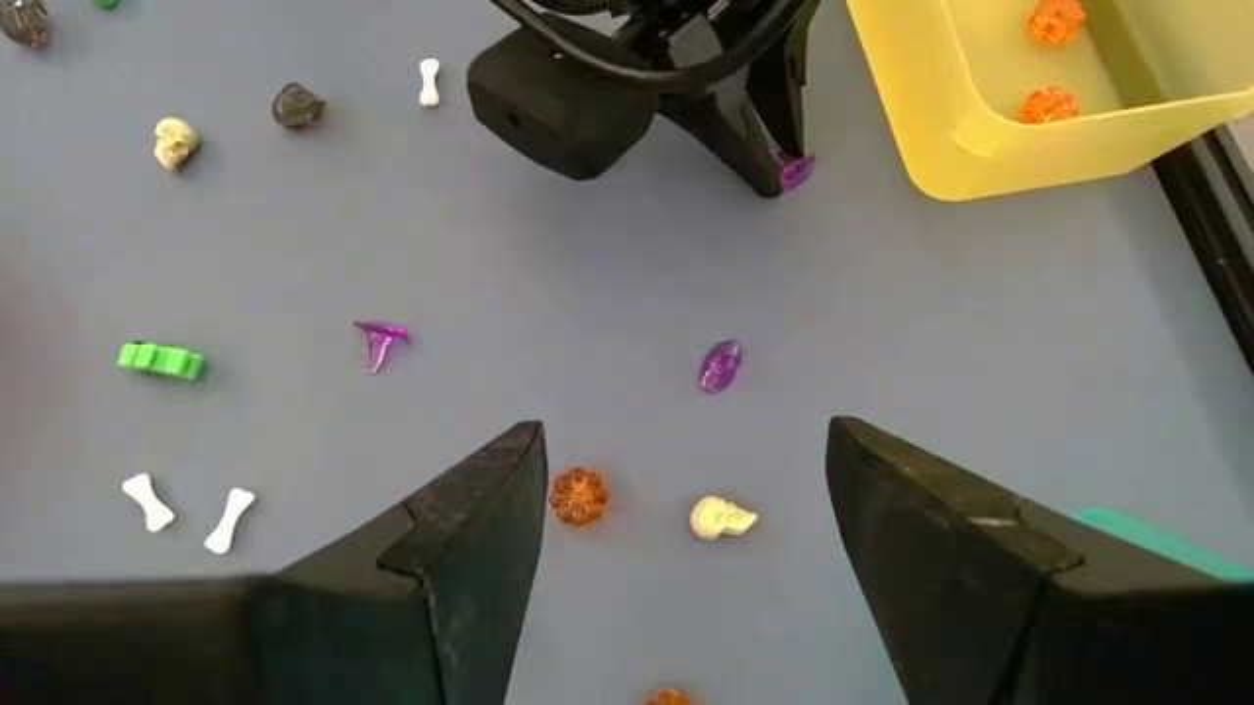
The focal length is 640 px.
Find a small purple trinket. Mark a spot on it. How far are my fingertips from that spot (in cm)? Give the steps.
Where the fingertips would meet: pixel (685, 459), depth ≈ 10.9 cm
Small purple trinket: pixel (720, 365), depth ≈ 26.7 cm
Forward = object depth − fingertip depth = 26.7 − 10.9 = 15.8 cm
Right of the fingertips ≈ 3.0 cm
Down from the fingertips ≈ -1.3 cm
Distance = √(forward² + right² + down²) = √(15.8² + 3.0² + (-1.3)²) = 16.1 cm
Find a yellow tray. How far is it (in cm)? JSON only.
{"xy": [1157, 67], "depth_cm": 27.8}
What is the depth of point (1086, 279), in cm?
27.6
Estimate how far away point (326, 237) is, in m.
0.291
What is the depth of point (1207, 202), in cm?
27.3
